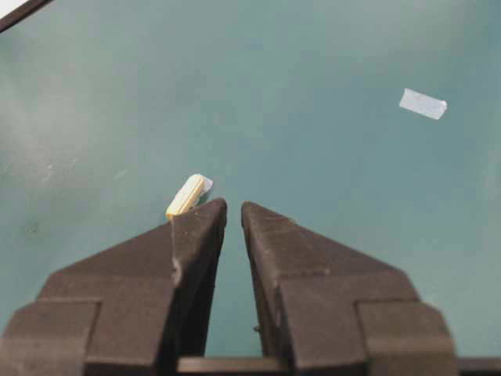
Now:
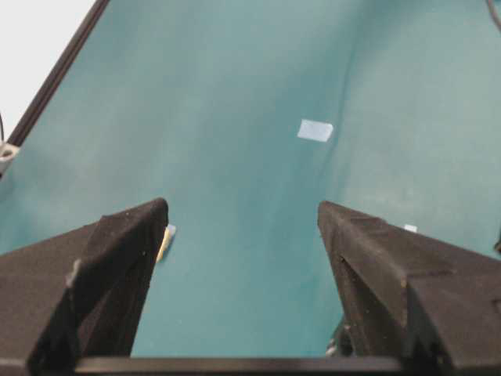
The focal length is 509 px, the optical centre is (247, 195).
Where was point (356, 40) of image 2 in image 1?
[467, 25]
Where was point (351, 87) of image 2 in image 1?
[465, 70]
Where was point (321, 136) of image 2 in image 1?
[431, 112]
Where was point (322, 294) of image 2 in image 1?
hidden
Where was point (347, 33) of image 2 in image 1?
[455, 16]
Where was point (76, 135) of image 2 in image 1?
[85, 45]
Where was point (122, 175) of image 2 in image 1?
[141, 103]
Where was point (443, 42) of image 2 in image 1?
out of view
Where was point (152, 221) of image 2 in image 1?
on the gripper
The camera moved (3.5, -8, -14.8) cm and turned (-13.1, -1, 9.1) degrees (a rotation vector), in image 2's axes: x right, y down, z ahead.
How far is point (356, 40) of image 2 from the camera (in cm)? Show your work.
In image 1: (467, 25)
Lens distortion: small
Corrected for the turn = (467, 25) rotated by (13.1, 1, -9.1) degrees = (462, -159)
Disparity in y = -159 − 40 = -199 px
Pixels from centre = -159 − 195 = -354 px
Depth = (focal length × move down − pixels from centre × move ahead) / disparity = (509 × (-8) − (-354) × (-14.8)) / (-199) = (-4072 − 5239.2) / (-199) = -9311.2 / (-199) = 46.8 cm
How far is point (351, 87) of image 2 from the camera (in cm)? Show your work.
In image 1: (465, 70)
Lens distortion: small
Corrected for the turn = (465, 70) rotated by (13.1, 1, -9.1) degrees = (463, -103)
Disparity in y = -103 − 87 = -190 px
Pixels from centre = -103 − 195 = -298 px
Depth = (focal length × move down − pixels from centre × move ahead) / disparity = (509 × (-8) − (-298) × (-14.8)) / (-190) = (-4072 − 4410.4) / (-190) = -8482.4 / (-190) = 44.6 cm
